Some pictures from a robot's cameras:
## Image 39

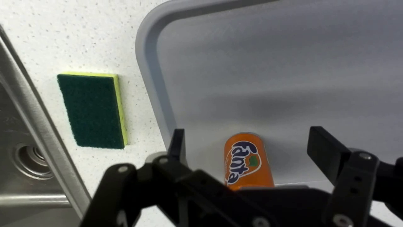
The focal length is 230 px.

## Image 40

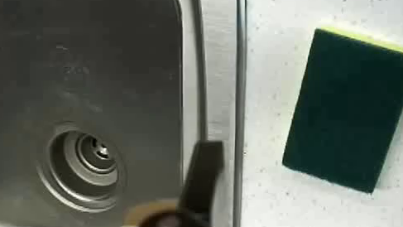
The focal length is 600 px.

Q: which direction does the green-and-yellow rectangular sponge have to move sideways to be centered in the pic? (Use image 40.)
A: left
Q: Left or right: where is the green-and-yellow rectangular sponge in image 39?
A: left
